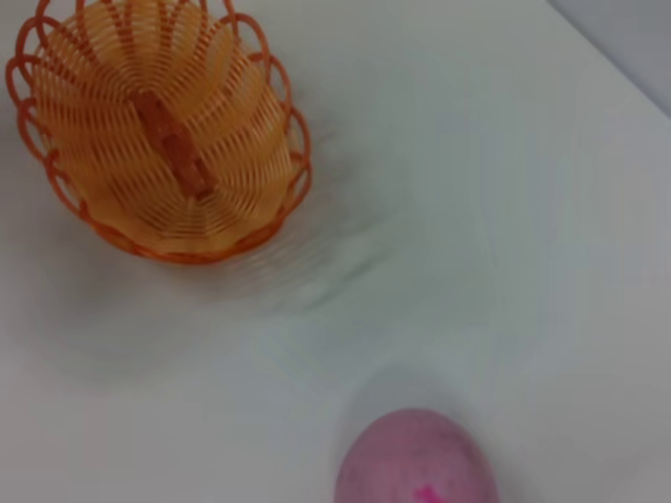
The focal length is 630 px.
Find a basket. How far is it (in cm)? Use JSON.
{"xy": [169, 141], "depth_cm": 33.8}
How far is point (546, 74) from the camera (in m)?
0.38
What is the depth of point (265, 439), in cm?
28.0
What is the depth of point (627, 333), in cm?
31.3
